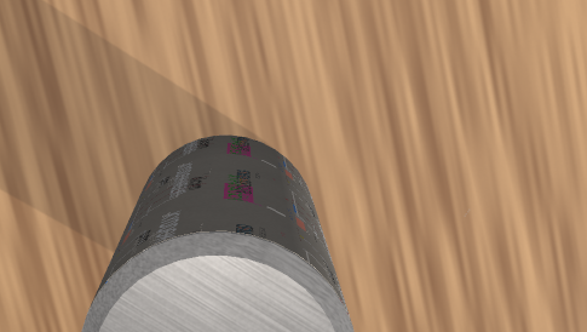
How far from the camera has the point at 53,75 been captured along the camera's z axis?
293 millimetres

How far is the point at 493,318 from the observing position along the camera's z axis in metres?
0.325

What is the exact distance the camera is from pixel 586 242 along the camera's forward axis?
0.320m

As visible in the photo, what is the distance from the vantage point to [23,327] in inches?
12.38

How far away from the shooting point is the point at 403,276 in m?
0.319

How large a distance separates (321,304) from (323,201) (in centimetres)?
12.3

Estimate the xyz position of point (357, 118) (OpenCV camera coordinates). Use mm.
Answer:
(23, -18, 304)

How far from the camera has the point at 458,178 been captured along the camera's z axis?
31.1cm

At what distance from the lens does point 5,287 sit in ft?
1.018

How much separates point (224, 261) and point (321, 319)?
0.026m

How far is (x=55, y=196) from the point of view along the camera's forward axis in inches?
11.94

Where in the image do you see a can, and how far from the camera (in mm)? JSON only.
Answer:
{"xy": [219, 291], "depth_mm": 186}

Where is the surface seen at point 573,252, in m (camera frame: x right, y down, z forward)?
(0.105, 0.032, 0.321)
